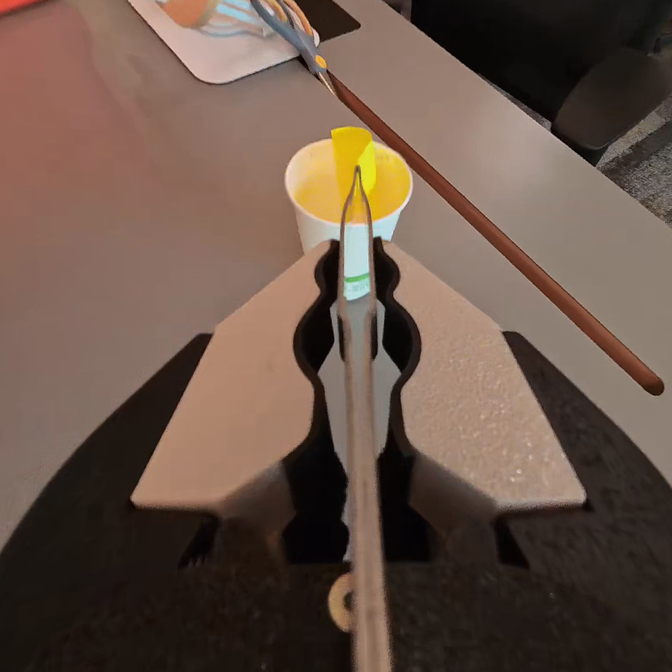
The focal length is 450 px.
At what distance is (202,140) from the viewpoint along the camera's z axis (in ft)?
1.508

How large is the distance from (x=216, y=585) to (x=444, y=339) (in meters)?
0.059

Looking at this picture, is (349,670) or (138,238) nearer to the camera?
(349,670)

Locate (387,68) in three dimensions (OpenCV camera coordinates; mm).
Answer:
(64, -335, 521)

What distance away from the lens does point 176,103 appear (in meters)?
0.479

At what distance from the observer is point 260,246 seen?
410mm

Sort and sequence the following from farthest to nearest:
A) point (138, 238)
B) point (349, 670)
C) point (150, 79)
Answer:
1. point (150, 79)
2. point (138, 238)
3. point (349, 670)

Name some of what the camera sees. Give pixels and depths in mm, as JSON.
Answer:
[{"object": "curled yellow slip", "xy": [351, 153], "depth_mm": 308}]

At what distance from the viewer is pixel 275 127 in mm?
471

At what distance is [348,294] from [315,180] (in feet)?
0.739

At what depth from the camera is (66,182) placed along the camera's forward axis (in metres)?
0.428

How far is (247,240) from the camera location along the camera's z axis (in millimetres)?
412

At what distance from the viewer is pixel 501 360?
8.7 cm

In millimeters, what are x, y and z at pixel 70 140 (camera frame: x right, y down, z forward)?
(-266, -201, 450)

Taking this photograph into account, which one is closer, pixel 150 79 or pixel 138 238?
pixel 138 238

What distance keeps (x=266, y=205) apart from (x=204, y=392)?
374 mm

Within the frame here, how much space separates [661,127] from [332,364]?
71.56 inches

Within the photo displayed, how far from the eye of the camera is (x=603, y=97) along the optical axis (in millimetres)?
509
